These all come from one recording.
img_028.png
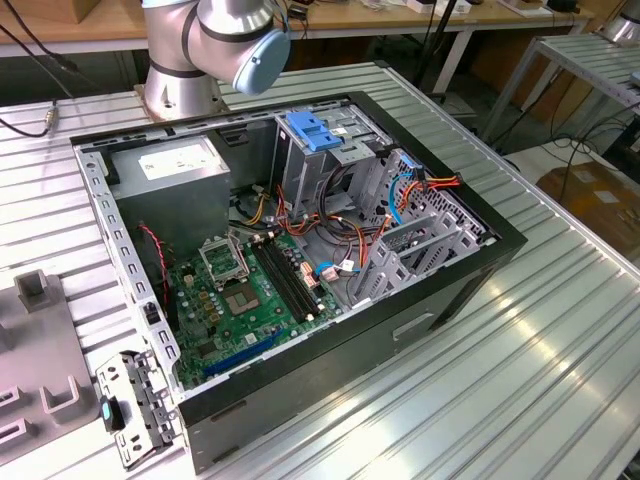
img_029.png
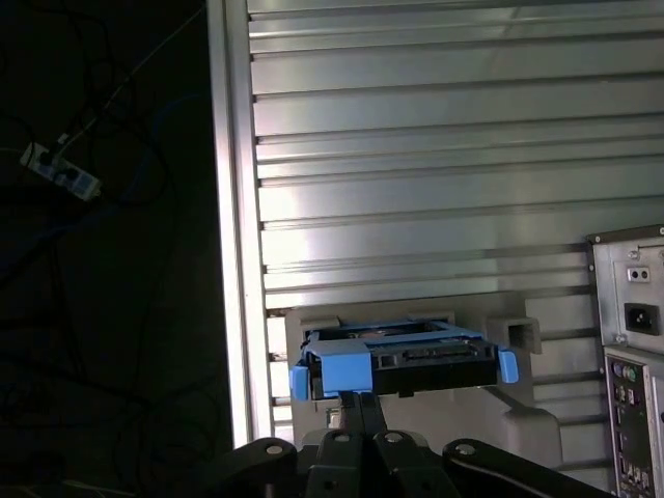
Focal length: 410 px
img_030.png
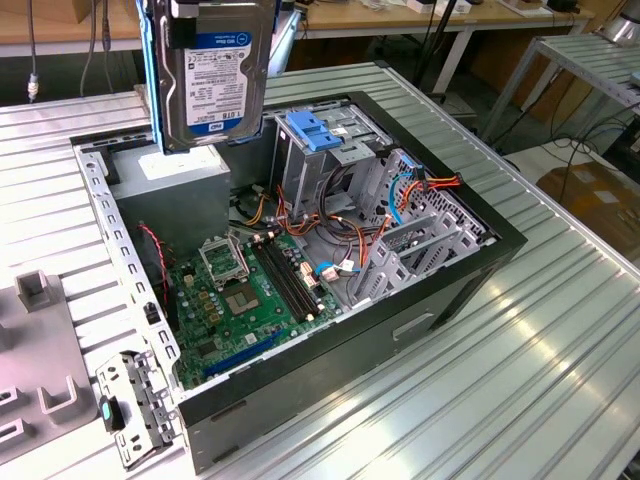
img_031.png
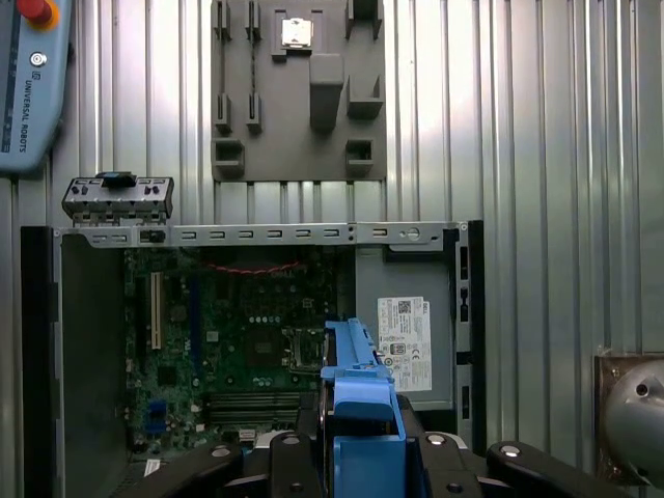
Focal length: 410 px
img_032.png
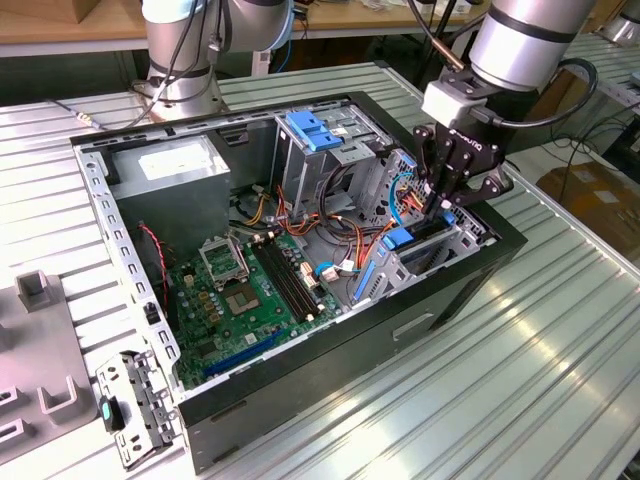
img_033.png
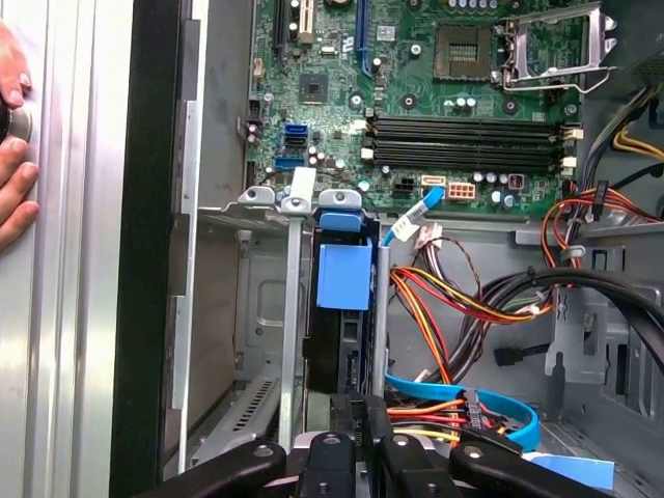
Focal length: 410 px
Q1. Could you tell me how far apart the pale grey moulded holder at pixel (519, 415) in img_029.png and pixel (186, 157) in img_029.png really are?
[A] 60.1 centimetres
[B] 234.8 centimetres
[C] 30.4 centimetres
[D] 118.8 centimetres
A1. D

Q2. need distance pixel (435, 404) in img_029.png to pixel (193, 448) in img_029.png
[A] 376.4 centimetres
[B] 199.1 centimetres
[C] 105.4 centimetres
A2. C

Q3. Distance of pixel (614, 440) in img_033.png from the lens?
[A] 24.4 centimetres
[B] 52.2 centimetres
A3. A

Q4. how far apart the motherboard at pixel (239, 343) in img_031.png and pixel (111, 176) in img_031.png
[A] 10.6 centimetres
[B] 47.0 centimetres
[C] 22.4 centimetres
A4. C

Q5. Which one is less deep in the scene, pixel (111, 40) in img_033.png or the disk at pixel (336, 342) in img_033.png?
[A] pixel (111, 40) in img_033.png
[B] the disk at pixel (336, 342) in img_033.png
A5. B

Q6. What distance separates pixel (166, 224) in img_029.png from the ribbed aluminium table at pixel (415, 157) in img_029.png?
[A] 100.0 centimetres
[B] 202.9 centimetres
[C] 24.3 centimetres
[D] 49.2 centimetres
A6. A

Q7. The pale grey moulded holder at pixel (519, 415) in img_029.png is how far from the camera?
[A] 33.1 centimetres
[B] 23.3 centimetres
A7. B

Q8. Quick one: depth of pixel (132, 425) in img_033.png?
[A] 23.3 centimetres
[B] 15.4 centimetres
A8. B

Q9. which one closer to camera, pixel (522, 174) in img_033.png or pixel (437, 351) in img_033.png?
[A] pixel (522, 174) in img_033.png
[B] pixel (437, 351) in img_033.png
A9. B

